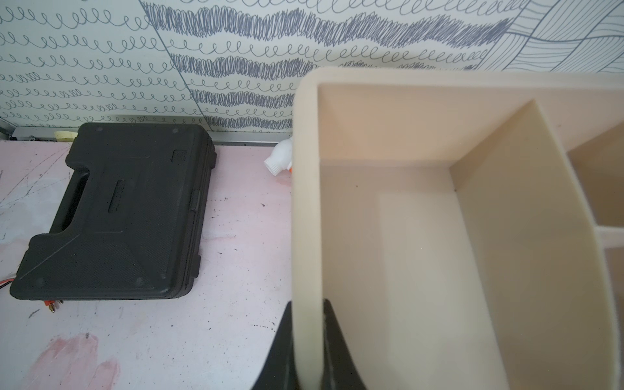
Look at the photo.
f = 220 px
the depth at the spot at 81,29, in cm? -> That's 26 centimetres.
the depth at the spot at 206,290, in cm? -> That's 31 centimetres.
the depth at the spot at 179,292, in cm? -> That's 27 centimetres.
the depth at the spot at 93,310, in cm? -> That's 30 centimetres.
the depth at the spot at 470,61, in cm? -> That's 29 centimetres.
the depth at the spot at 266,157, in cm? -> That's 39 centimetres.
